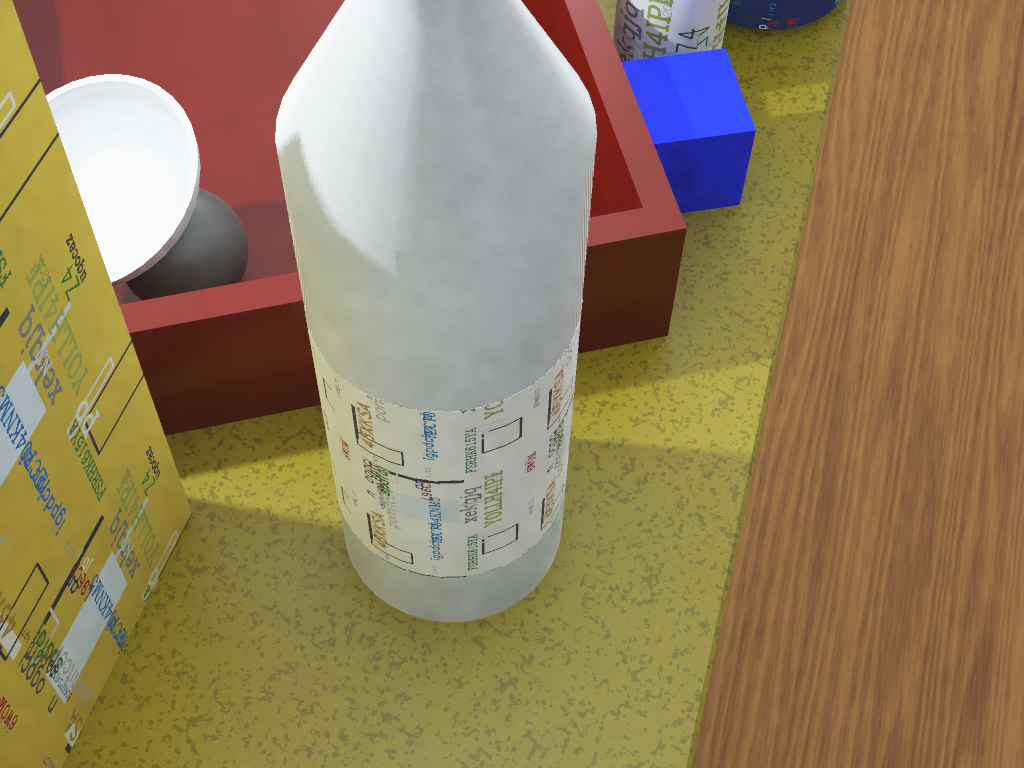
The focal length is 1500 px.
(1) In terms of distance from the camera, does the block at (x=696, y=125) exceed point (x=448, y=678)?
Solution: Yes.
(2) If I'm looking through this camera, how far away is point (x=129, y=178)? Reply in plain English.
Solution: About 62.1cm.
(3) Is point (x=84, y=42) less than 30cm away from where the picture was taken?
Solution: No.
